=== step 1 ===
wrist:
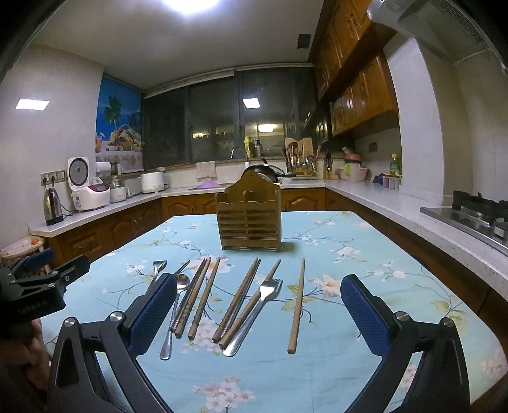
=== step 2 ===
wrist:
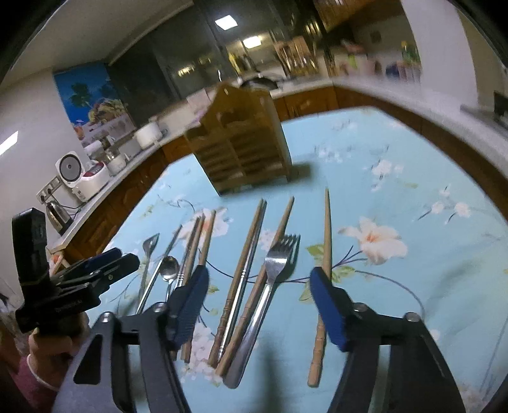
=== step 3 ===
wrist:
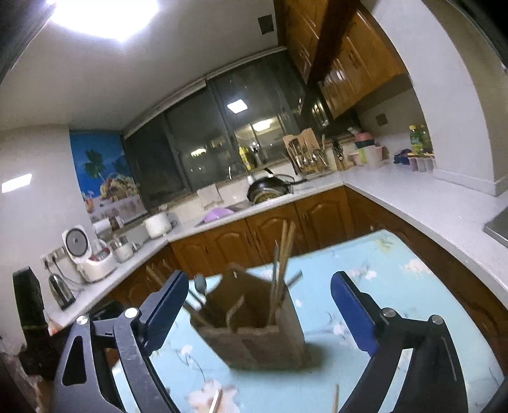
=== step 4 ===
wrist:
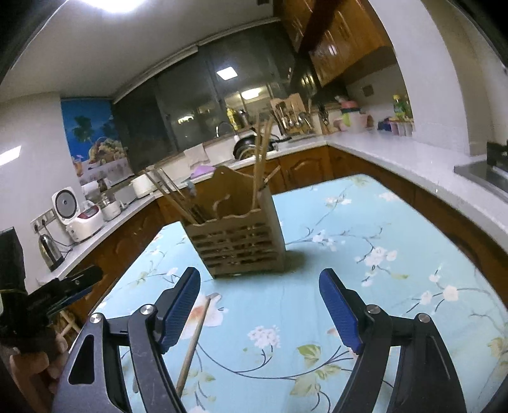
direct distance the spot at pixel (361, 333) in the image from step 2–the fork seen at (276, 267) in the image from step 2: 12.4 cm
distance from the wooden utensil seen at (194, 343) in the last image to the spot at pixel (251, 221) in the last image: 19.0 cm
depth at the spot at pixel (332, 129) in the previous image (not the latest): 156.5 cm
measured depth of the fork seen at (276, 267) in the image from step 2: 17.9 cm
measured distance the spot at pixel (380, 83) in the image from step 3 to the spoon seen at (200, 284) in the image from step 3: 99.7 cm
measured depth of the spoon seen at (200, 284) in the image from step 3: 29.2 cm
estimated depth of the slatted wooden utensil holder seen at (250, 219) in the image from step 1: 41.9 cm
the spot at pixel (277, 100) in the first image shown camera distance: 184.3 cm
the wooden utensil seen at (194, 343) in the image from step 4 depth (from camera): 21.3 cm
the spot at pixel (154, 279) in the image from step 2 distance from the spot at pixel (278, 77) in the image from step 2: 139.5 cm
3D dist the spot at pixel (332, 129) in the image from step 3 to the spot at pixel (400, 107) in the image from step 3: 79.7 cm
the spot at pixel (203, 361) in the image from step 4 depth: 18.5 cm
